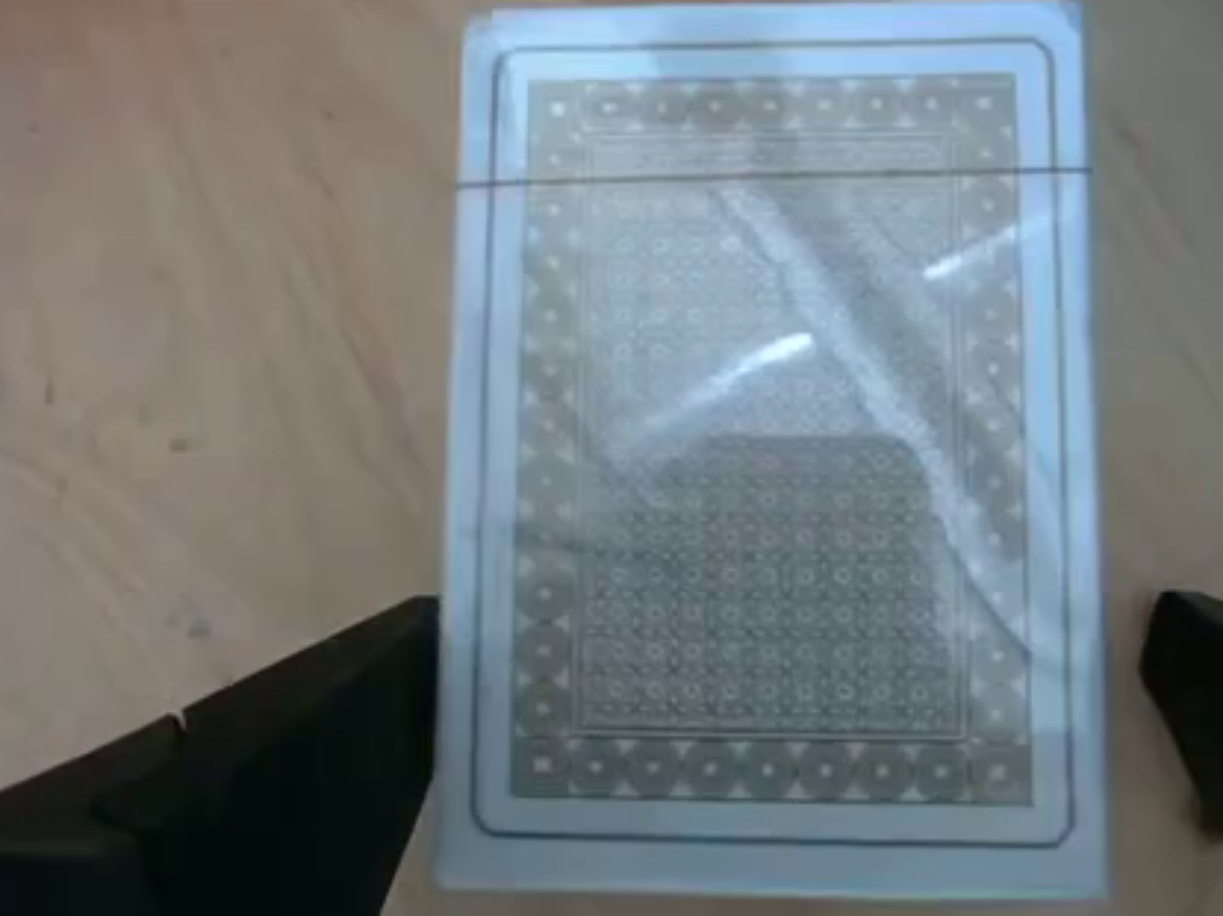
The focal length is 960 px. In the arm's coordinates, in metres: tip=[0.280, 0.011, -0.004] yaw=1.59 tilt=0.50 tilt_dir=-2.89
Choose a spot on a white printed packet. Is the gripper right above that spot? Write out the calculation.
White printed packet: pixel (764, 446)
Where the gripper would land: (800, 629)
Error right in the image ≈ -0.004 m
Error up in the image ≈ 0.019 m
Image right, in the arm's axes = (cos(yaw), sin(yaw)) = (cos(1.59), sin(1.59)) = (-0.019, 1.000)
Image up, in the arm's axes = (-sin(yaw), cos(yaw)) = (-1.000, -0.019)
Move = error right × image right + error up × image up = -0.004 × (-0.019, 1.000) + 0.019 × (-1.000, -0.019) = (-0.019, -0.004) m
Target = tip + move = (0.280, 0.011) + (-0.019, -0.004) = (0.261, 0.007) m
Distance to move = √((-0.019)² + (-0.004)²) = 0.019 m
Lined up (within 0.02 m)? 0.019 < 0.02, so yes
